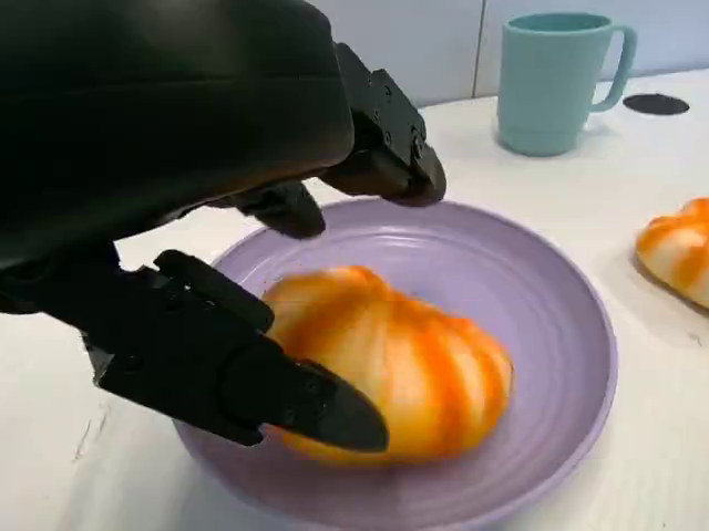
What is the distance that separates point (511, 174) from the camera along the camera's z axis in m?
0.34

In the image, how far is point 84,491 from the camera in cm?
16.9

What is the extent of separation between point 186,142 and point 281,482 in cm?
13.5

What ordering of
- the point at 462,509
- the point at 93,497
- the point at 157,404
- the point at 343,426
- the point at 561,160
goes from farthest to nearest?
the point at 561,160 → the point at 93,497 → the point at 462,509 → the point at 343,426 → the point at 157,404

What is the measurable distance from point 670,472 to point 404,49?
39.8 centimetres

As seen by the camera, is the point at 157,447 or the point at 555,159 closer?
the point at 157,447

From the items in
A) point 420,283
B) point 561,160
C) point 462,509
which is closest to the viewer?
point 462,509

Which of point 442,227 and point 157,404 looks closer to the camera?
point 157,404

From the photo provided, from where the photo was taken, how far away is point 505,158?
1.190 feet

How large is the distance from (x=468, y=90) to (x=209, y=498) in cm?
44.6

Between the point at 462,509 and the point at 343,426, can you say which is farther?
the point at 462,509

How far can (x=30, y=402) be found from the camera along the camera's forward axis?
0.20 m

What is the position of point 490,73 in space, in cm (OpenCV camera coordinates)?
(13.7, -20.6, 45.8)

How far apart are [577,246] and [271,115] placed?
0.25 meters

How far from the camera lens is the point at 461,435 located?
0.476 feet

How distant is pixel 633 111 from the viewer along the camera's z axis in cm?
42.1

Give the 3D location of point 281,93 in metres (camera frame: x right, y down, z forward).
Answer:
(-0.013, -0.028, 0.070)

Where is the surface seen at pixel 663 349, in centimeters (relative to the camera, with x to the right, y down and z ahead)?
(14.5, 3.9, 20.7)

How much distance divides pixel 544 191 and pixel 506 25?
0.13m

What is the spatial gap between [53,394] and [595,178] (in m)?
0.37

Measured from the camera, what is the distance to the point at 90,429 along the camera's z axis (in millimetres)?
189

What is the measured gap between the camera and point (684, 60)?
48.9cm

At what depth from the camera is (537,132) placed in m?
0.35
